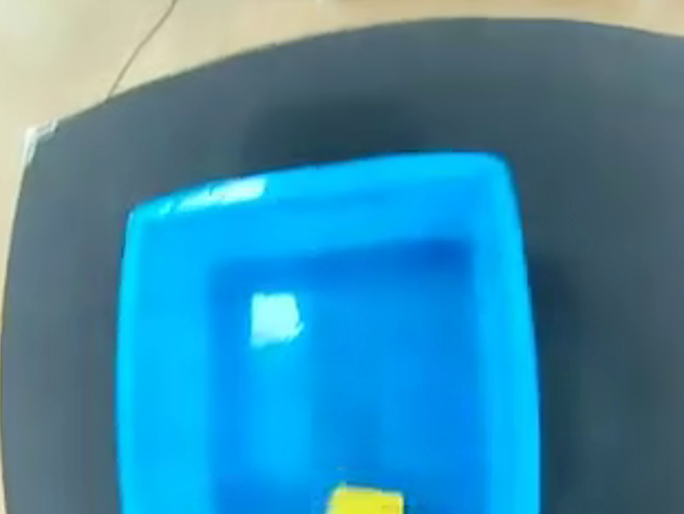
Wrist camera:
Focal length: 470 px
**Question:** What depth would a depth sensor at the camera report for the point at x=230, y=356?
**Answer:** About 24.4 centimetres

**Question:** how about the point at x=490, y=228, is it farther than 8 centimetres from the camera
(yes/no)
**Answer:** Yes

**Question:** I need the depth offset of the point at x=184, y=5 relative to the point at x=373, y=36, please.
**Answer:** About 111.6 centimetres

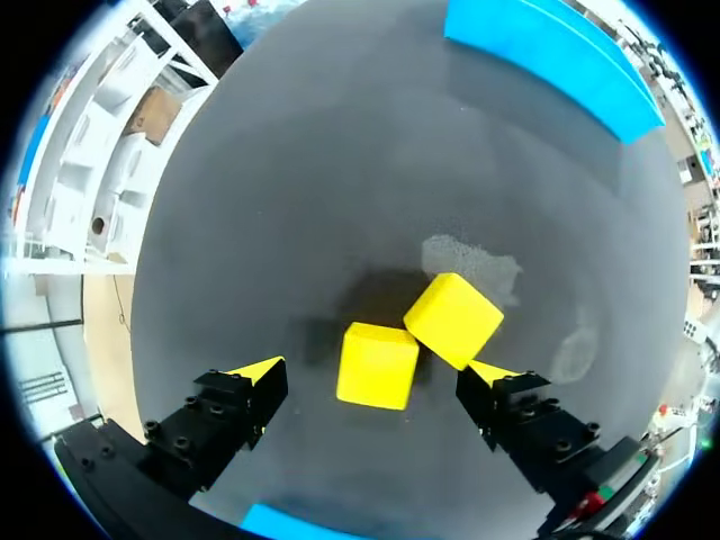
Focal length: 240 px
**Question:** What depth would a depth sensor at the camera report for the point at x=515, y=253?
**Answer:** About 11.6 centimetres

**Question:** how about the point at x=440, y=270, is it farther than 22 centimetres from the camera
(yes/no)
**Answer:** No

